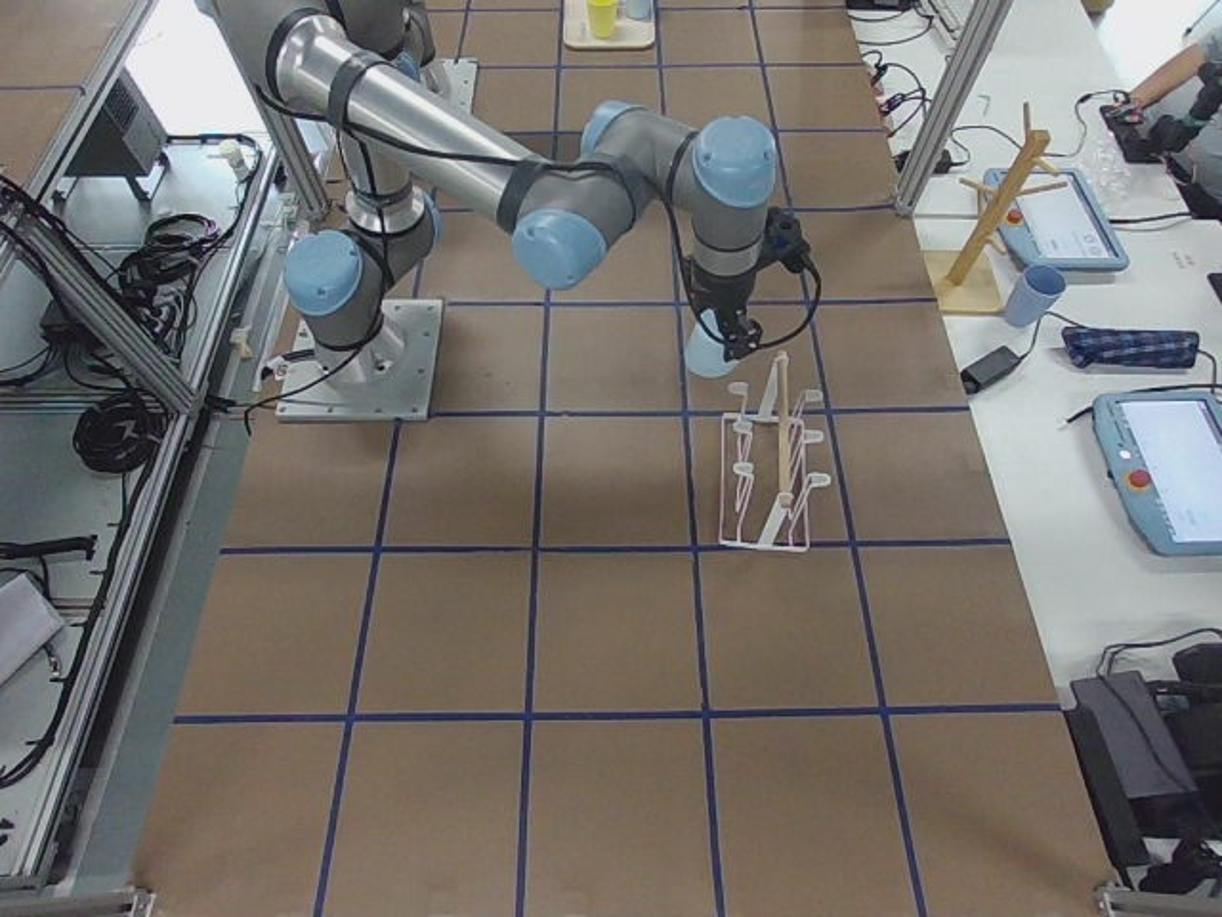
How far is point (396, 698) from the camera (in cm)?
95.8
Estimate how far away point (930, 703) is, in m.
0.95
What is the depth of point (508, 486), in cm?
111.7
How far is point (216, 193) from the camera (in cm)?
241.1
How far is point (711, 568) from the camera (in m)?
1.05
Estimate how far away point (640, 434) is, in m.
1.16
